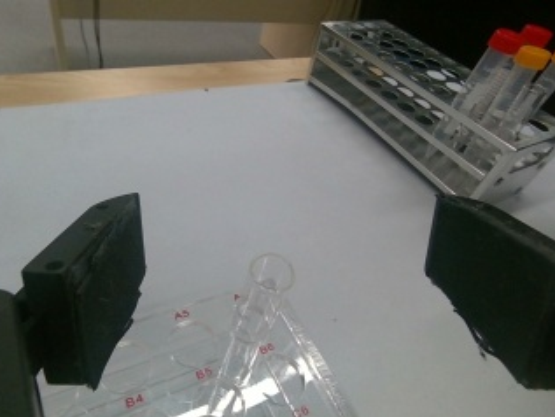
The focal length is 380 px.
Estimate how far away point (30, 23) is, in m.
2.044
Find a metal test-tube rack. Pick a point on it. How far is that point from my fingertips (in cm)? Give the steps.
Where the fingertips would meet: at (280, 216), depth ≈ 11.2 cm
Metal test-tube rack: at (366, 74), depth ≈ 40.9 cm
Ahead = object depth - fingertip depth = 40.9 - 11.2 = 29.7 cm
Right of the fingertips ≈ 12.0 cm
Down from the fingertips ≈ -14.8 cm
Total distance = √(ahead² + right² + down²) = √(29.7² + 12.0² + (-14.8)²) = 35.3 cm
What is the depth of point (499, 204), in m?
0.355
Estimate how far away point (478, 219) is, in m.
0.085
